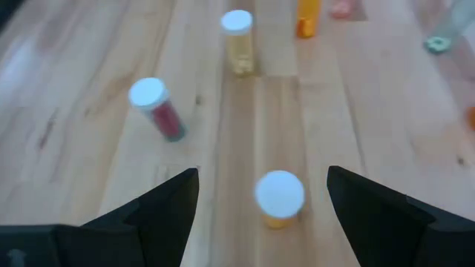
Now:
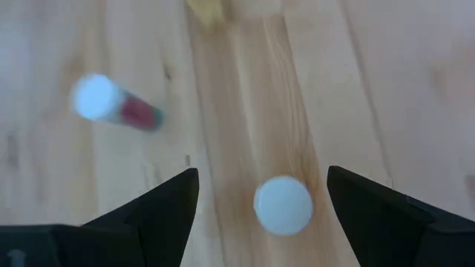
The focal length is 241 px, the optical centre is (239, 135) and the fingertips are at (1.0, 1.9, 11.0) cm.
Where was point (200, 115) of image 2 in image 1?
[217, 135]
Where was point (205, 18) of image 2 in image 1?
[237, 70]
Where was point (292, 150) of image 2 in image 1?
[291, 167]
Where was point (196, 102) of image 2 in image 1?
[216, 125]
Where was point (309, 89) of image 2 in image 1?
[311, 127]
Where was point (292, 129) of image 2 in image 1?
[292, 152]
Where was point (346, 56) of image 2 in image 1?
[343, 111]
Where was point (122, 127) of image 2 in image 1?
[150, 131]
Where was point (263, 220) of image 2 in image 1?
[261, 204]
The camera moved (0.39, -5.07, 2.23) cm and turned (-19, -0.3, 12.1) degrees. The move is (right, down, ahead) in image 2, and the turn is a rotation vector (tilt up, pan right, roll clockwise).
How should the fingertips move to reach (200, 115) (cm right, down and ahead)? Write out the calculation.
In image 1: (217, 135)
Lens distortion: small
With the camera's turn undone = (217, 135) rotated by (19, 0.3, -12.1) degrees = (209, 58)
Shift in y = 58 − 115 = -57 px
Pixels from centre = 58 − 135 = -77 px
Depth = (focal length × move down − pixels from centre × move ahead) ÷ shift = (241 × (-5.07) − (-77) × 2.23) ÷ (-57) = (-1221.87 − (-171.71)) ÷ (-57) = -1050.16 ÷ (-57) = 18.4 cm
Right of the camera = (x − centre x) × depth ÷ focal length = (200 − 239) × 18.4 ÷ 241 = -3.0 cm
Down from the camera = (y − centre y) × depth ÷ focal length = (115 − 135) × 18.4 ÷ 241 = -1.5 cm
Offset = (right, down, depth) − fingertips = (-3.0, -1.5, 18.4) − (1.0, 1.9, 11.0) = (-4.0, -3.4, 7.4) cm
If I closed now, would that point be between the fingertips? no
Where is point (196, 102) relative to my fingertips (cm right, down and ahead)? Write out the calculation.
In image 1: (216, 125)
Lens distortion: small
With the camera's turn undone = (216, 125) rotated by (19, 0.3, -12.1) degrees = (205, 47)
Shift in y = 47 − 102 = -55 px
Pixels from centre = 47 − 135 = -88 px
Depth = (focal length × move down − pixels from centre × move ahead) ÷ shift = (241 × (-5.07) − (-88) × 2.23) ÷ (-55) = (-1221.87 − (-196.24)) ÷ (-55) = -1025.63 ÷ (-55) = 18.6 cm
Right of the camera = (x − centre x) × depth ÷ focal length = (196 − 239) × 18.6 ÷ 241 = -3.3 cm
Down from the camera = (y − centre y) × depth ÷ focal length = (102 − 135) × 18.6 ÷ 241 = -2.5 cm
Offset = (right, down, depth) − fingertips = (-3.3, -2.5, 18.6) − (1.0, 1.9, 11.0) = (-4.3, -4.4, 7.6) cm
If I closed now, would that point be between the fingertips? no
